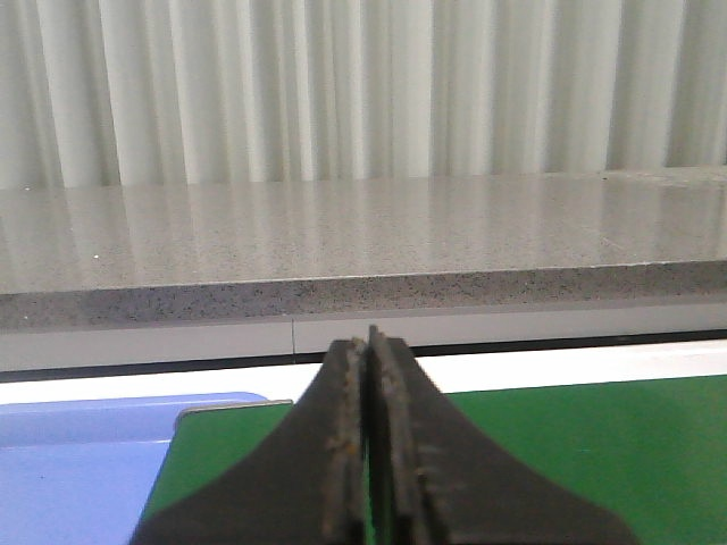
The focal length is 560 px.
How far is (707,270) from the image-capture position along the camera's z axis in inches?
23.50

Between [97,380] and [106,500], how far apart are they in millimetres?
204

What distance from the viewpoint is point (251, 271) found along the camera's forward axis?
59.4cm

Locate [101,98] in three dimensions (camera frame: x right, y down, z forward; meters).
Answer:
(-0.505, -0.286, 1.078)

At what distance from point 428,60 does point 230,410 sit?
804 mm

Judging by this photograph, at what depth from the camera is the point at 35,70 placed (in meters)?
1.06

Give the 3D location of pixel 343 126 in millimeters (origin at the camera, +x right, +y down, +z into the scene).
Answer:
(-41, -235, 1084)

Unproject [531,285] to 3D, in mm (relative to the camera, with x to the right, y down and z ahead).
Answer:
(176, 40, 589)

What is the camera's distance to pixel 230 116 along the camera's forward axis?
108.1 cm

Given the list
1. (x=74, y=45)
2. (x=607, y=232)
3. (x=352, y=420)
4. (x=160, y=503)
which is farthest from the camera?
(x=74, y=45)

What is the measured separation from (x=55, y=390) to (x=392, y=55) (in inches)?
30.78

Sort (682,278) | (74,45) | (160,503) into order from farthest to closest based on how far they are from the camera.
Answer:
(74,45) → (682,278) → (160,503)

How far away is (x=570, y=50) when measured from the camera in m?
1.04

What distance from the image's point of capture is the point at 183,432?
1.200 feet

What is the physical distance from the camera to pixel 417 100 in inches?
40.81

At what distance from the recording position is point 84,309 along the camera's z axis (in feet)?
1.85

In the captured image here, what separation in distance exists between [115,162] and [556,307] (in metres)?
0.90

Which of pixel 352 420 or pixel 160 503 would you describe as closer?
pixel 352 420

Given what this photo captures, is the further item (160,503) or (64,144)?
(64,144)

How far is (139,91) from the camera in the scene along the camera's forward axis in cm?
106.0

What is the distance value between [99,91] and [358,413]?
1153mm

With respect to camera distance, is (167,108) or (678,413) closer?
(678,413)

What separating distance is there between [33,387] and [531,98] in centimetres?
90.7
